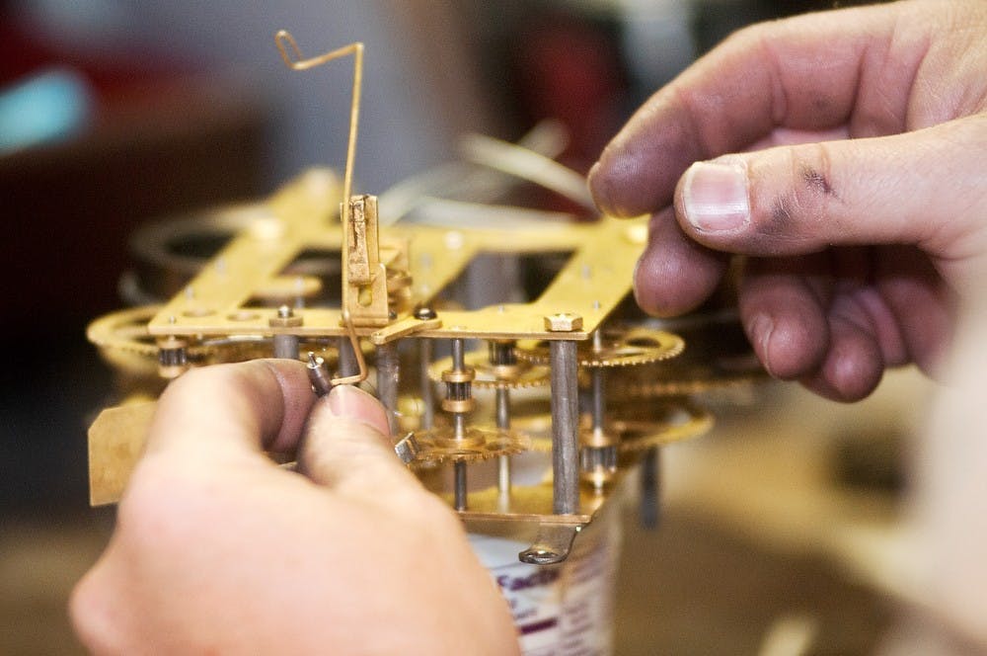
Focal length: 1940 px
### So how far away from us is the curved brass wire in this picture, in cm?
About 40.4 cm

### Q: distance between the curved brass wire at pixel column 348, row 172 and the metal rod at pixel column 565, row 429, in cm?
About 7.1 cm

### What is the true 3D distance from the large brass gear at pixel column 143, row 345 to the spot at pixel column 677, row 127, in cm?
About 15.0 cm

